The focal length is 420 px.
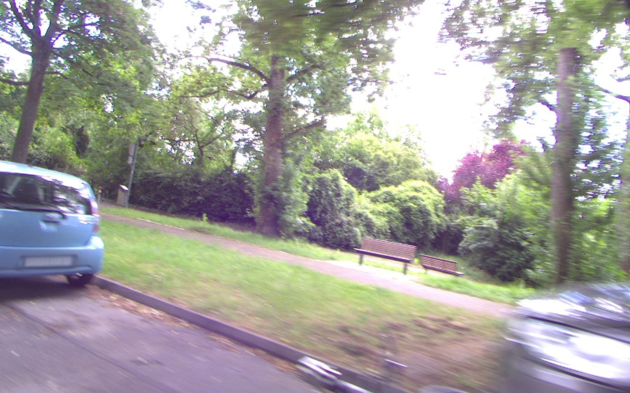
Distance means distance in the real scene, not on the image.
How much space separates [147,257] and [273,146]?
9542mm

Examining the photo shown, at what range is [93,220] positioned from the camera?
18.1ft

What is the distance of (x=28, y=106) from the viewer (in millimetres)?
13643

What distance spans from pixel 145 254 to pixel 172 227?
7622 millimetres

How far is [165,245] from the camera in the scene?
9393 mm

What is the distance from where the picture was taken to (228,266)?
8.02 meters

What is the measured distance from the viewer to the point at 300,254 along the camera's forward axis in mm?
12482

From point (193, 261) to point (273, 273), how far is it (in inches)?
59.3

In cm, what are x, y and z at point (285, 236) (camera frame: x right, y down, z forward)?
(-116, 147, 1586)

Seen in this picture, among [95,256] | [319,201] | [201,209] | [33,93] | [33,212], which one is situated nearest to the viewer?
[33,212]

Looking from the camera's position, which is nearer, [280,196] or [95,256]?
[95,256]

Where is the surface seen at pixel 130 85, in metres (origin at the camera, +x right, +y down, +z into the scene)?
(-7.05, -4.06, 16.03)

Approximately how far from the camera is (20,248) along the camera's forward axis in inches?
186

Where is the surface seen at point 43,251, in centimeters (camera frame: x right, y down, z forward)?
(-319, 62, 491)

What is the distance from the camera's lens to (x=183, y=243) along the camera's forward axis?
10124 mm

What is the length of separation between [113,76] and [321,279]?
9352 millimetres

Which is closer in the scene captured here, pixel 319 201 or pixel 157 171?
pixel 319 201

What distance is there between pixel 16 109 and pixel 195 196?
9059mm

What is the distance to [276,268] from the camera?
8406 mm

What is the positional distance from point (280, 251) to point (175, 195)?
1331 centimetres

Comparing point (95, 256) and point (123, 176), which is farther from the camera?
point (123, 176)

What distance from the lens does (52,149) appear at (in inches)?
1075

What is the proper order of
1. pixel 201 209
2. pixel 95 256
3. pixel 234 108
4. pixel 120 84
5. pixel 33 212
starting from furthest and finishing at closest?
pixel 234 108 > pixel 201 209 > pixel 120 84 > pixel 95 256 > pixel 33 212
